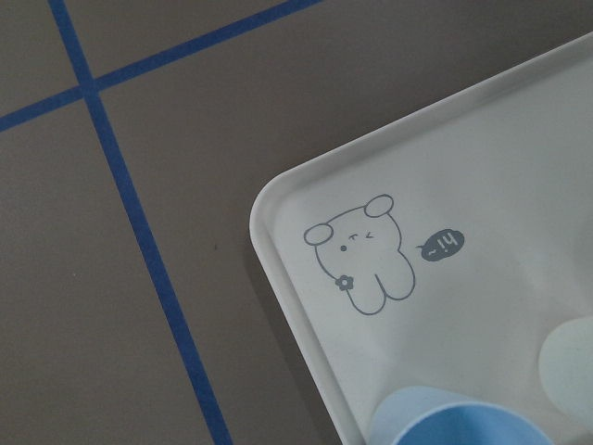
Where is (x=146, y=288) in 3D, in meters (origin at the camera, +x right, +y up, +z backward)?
(-0.091, -0.039, -0.261)

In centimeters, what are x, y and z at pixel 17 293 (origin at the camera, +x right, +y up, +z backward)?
(-17.0, -4.2, -26.1)

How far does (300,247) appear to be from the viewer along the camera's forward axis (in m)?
0.262

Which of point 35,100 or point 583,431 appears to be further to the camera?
point 35,100

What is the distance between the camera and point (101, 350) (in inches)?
10.03

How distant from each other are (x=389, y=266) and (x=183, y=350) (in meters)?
0.132

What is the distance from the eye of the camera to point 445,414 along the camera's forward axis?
24.0cm

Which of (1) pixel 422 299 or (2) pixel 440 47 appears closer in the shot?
(1) pixel 422 299

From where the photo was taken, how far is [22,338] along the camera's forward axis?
0.257 meters

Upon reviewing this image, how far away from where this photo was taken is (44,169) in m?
0.274

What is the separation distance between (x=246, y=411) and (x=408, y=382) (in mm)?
95

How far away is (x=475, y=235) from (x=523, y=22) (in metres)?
0.151

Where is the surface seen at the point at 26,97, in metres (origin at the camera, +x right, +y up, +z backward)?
(-0.178, 0.084, -0.283)

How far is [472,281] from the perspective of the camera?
0.257m

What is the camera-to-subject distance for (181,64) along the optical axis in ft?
0.938

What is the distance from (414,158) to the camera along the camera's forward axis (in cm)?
27.0

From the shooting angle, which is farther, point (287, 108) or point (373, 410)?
point (287, 108)

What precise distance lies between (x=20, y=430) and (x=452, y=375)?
252mm

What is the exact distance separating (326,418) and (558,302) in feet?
0.500

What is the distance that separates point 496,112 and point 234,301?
20.3 cm

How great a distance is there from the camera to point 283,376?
0.824 feet
